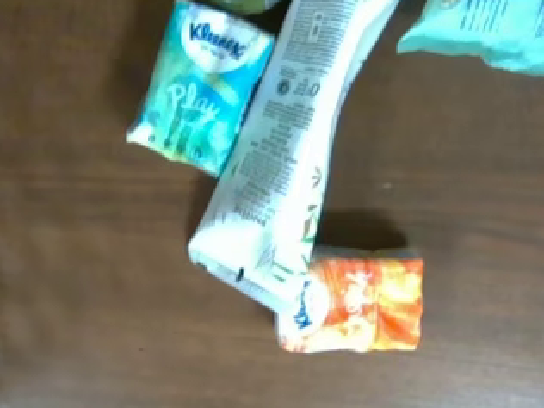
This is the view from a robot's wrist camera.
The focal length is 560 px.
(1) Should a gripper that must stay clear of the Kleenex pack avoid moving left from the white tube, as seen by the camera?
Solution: Yes
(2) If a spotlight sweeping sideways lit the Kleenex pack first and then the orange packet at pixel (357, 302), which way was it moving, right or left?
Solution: Right
